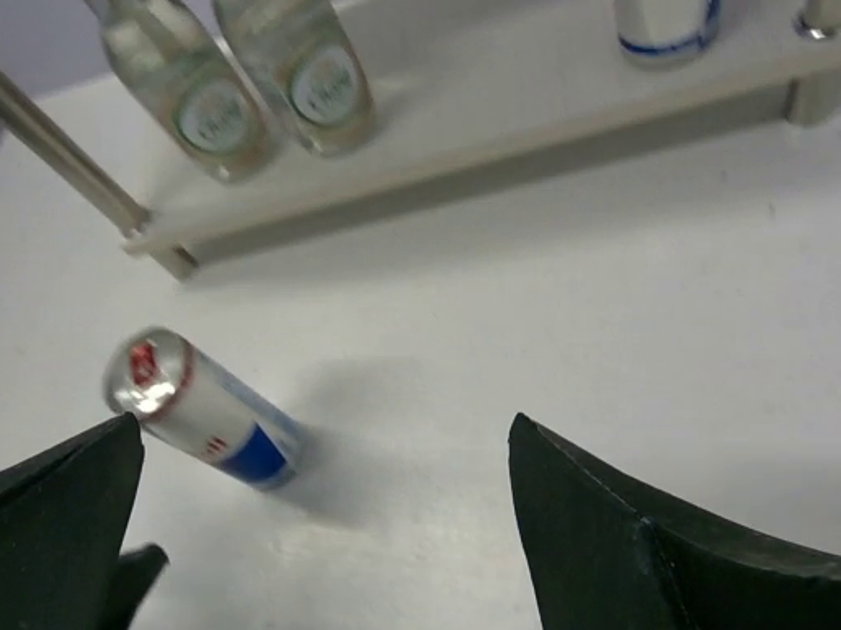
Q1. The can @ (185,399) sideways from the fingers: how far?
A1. About 8 cm left.

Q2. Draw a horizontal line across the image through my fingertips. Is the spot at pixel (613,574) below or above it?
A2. The spot at pixel (613,574) appears below the fingertips in the image.

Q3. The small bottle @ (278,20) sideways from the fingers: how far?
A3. About 3 cm left.

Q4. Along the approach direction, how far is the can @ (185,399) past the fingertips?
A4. Around 11 cm to go.

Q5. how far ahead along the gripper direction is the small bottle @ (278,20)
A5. 29 cm more.

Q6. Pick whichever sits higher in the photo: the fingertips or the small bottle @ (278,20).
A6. In the photo, the small bottle @ (278,20) appears higher than the fingertips.

